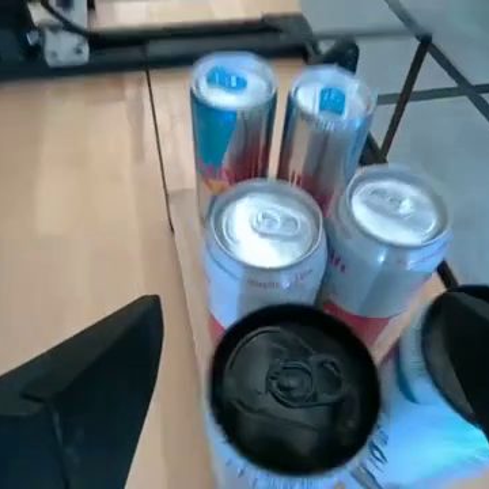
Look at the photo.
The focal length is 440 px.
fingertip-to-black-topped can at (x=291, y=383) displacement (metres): left: 0.00 / down: 0.03 / forward: 0.02
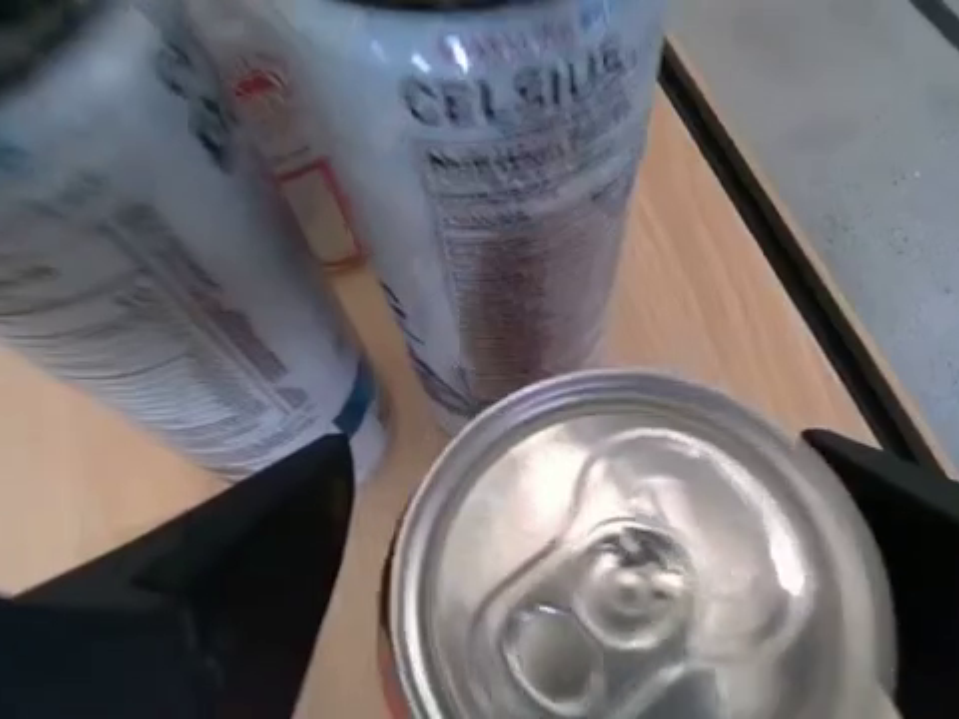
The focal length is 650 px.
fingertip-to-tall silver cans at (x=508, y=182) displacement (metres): left: 0.01 / up: 0.05 / forward: 0.00
